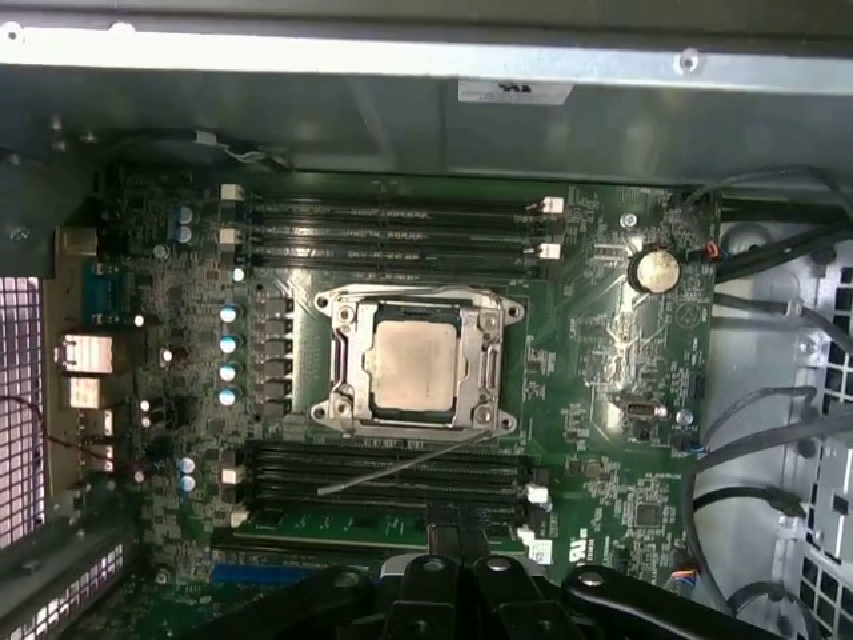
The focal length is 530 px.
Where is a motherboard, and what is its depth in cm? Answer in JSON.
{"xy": [312, 332], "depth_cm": 26.6}
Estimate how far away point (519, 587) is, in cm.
10.1
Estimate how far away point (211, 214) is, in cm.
26.2
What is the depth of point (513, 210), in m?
0.255
